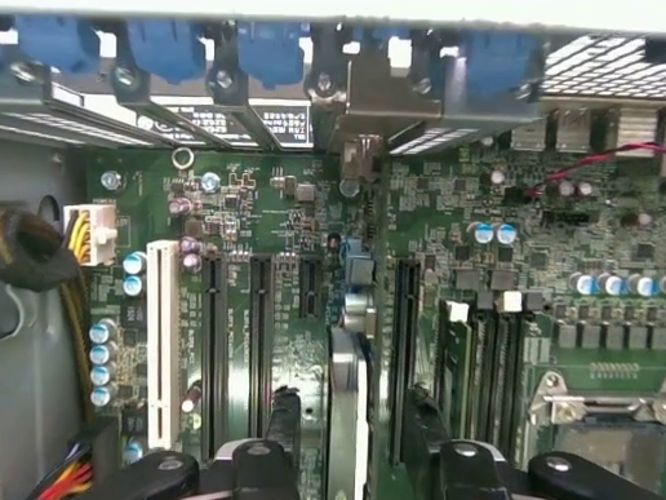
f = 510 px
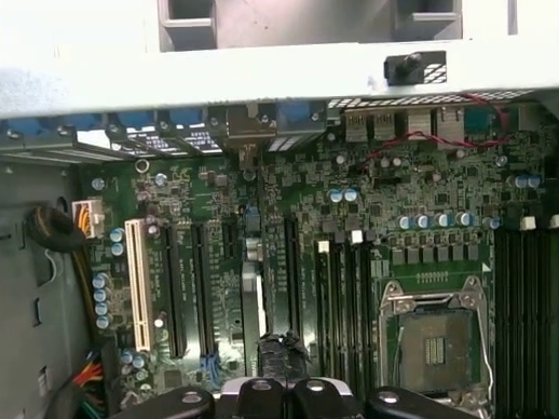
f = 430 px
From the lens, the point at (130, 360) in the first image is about 217 mm away.
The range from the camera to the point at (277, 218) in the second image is 284 mm.
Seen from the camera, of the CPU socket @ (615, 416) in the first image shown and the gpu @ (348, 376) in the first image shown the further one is the CPU socket.
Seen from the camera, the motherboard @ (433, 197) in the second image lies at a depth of 291 mm.
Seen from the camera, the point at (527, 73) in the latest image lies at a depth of 138 mm.
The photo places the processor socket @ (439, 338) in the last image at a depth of 296 mm.
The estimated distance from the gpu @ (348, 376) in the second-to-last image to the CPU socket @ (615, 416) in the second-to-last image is 147 mm.
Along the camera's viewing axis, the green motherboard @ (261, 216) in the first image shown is 214 mm out.
